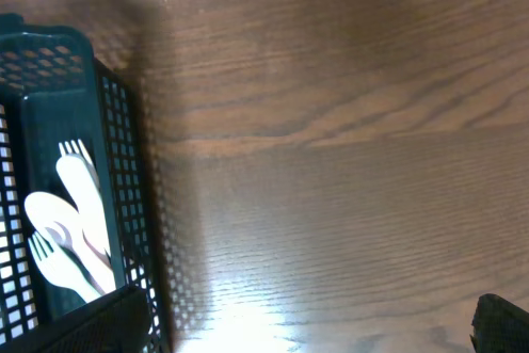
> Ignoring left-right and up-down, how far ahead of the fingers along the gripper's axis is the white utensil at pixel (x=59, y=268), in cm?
Close to 15.9 centimetres.
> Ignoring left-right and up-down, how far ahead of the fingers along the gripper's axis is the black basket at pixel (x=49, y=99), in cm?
Close to 23.7 centimetres.
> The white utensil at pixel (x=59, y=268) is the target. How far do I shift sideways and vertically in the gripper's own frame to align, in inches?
Shift 8.2 inches to the left and 4.2 inches down.
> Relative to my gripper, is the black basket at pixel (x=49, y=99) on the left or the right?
Left.
